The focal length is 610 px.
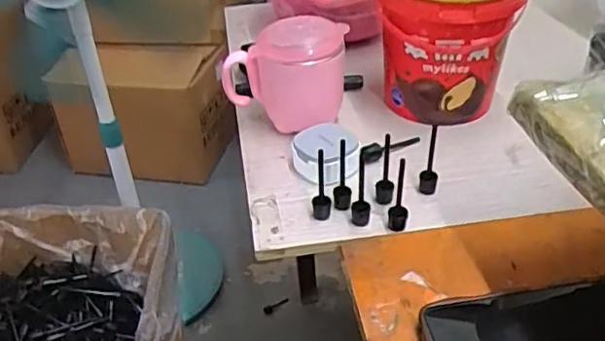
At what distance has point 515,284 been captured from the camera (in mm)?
417

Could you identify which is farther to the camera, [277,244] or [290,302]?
[290,302]

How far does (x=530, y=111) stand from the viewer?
360mm

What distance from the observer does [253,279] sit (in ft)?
4.668

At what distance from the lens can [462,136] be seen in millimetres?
579

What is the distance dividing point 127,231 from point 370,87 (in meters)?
0.454

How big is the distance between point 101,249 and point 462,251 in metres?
0.652

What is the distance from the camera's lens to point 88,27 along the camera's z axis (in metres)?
1.010

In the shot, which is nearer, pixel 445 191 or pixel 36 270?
pixel 445 191

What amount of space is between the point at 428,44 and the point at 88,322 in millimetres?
631

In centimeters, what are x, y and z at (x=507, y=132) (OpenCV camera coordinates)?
(19.2, -3.6, 57.4)

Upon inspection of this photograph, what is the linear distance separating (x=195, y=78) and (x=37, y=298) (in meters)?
0.770

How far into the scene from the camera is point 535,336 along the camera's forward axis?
0.367 m

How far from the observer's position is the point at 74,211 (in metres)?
0.916

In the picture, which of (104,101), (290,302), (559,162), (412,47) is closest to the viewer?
(559,162)

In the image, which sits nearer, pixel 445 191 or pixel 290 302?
pixel 445 191

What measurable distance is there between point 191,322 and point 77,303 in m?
0.446

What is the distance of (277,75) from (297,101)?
0.197ft

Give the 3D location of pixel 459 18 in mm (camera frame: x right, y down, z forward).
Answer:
(131, -126, 510)

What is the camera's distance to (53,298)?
2.913 feet

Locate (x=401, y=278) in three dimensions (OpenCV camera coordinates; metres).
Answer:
(0.069, 0.075, 0.429)

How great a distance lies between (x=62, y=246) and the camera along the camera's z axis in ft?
3.114

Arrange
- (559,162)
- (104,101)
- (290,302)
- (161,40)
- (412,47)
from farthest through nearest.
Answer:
1. (161,40)
2. (290,302)
3. (104,101)
4. (412,47)
5. (559,162)
